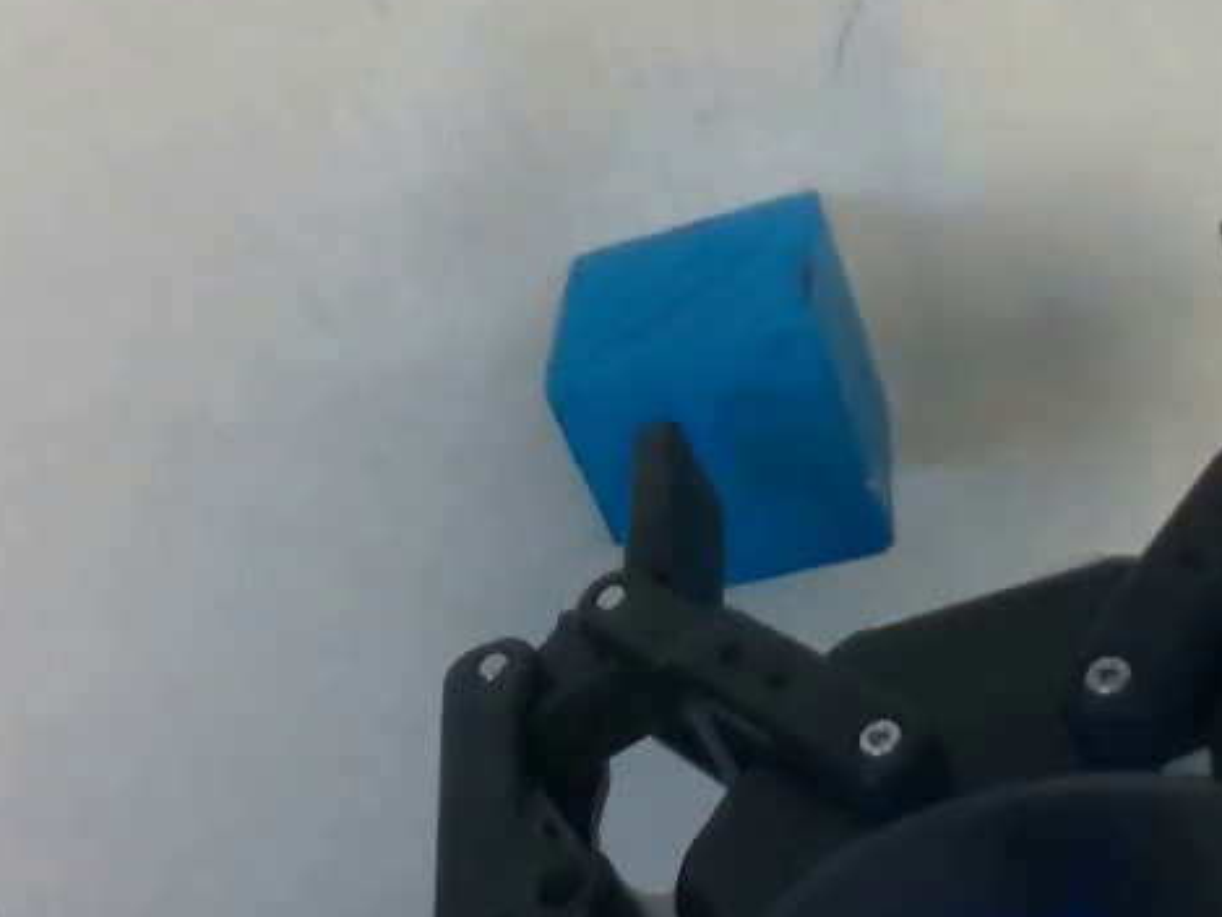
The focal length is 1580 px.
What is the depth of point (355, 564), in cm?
35.5
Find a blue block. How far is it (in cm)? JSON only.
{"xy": [720, 326], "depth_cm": 25.4}
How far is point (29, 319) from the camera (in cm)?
32.1
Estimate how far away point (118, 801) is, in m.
0.41
